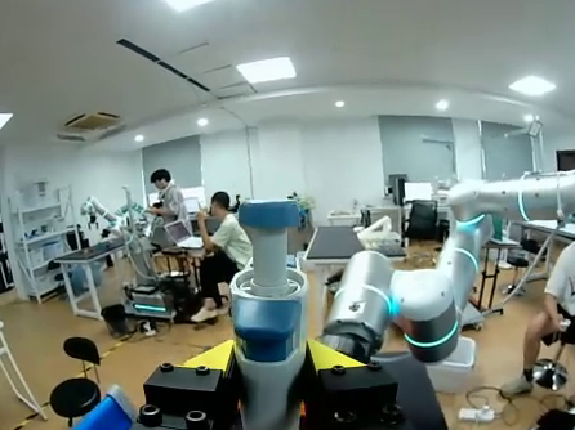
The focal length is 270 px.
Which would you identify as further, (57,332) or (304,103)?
(304,103)

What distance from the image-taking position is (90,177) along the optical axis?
437.1 cm

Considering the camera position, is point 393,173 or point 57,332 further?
point 393,173

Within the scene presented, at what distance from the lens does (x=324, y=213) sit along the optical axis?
5.34 meters

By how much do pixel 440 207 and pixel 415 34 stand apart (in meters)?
3.18

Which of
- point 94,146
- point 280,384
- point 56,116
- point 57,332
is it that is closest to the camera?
point 280,384

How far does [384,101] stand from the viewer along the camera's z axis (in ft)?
13.40

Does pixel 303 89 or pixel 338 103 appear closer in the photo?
pixel 303 89

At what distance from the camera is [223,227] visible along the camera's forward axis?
2471 mm

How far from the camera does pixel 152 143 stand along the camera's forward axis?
5601mm

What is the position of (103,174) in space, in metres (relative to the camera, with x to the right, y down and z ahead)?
(-3.798, -0.939, 4.750)

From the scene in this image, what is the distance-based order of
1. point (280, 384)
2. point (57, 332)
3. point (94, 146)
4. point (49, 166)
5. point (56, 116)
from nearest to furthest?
point (280, 384) → point (57, 332) → point (56, 116) → point (49, 166) → point (94, 146)

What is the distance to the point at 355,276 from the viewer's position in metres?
0.44

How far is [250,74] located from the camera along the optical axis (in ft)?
9.28

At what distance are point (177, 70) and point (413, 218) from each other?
3.67 m

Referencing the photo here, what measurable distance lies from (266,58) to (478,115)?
4.46 metres

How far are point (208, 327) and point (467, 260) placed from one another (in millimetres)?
2376

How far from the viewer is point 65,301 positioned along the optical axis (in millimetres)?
2829

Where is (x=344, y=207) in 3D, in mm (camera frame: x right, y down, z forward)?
(1126, -147, 5299)

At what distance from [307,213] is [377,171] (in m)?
1.79

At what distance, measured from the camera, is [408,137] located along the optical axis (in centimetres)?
500.2

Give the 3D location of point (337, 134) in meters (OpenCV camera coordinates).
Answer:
(0.982, -1.587, 5.163)

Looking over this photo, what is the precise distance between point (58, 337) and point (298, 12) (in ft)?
12.52
